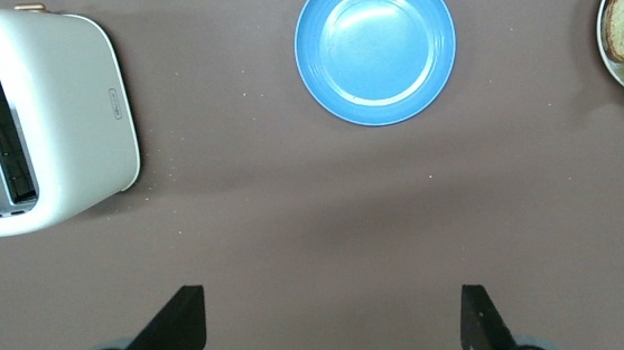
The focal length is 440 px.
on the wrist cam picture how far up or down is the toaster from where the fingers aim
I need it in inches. Up: 1.3 inches
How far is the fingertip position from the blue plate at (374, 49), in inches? 16.7 inches
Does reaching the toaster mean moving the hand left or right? Left
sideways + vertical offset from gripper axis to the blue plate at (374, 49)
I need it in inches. Right: 1.0 inches, up: 5.1 inches
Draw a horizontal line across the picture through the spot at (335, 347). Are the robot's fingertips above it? Yes
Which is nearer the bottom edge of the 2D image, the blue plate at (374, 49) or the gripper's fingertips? The gripper's fingertips
